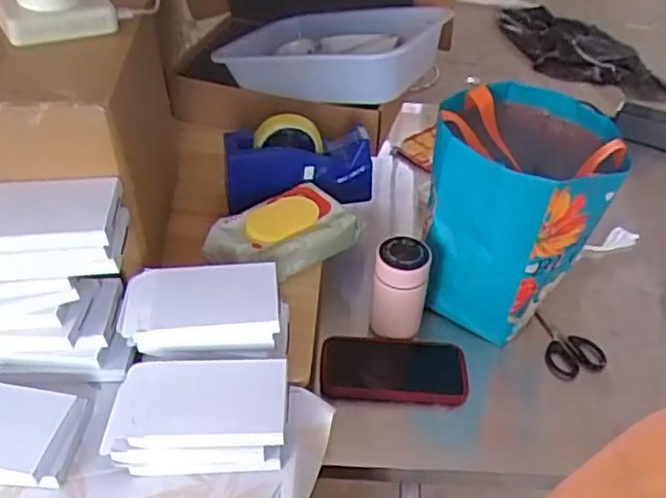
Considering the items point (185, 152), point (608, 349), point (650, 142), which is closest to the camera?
point (608, 349)

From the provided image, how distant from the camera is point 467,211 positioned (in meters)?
0.74

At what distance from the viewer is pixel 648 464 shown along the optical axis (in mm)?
333

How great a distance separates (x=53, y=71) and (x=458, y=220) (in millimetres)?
483

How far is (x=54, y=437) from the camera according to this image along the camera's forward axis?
1.957 ft

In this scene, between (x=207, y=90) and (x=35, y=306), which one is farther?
(x=207, y=90)

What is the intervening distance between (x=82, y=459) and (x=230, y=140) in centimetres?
44.5

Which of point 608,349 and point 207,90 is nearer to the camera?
point 608,349

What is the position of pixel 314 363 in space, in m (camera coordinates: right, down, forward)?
(-0.022, 0.133, 0.742)

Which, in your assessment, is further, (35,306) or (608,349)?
(608,349)

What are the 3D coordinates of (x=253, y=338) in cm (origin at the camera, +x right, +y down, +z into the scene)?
(-8.2, 9.3, 65.9)

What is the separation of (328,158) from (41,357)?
1.473 feet

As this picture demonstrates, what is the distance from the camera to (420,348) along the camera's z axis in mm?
806

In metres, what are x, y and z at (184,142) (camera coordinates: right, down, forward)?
(-0.246, -0.177, 1.058)

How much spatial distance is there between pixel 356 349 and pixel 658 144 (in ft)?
2.55

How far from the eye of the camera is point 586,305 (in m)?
0.89

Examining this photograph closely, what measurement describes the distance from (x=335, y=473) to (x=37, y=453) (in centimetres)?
29.5

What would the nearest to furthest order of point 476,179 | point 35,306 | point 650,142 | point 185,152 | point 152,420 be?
point 152,420, point 35,306, point 476,179, point 185,152, point 650,142

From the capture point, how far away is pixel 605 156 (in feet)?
2.33

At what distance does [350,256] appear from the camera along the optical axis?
3.012ft

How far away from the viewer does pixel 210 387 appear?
61.6 cm

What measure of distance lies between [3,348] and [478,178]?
0.54 m

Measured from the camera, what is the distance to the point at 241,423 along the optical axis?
580 millimetres
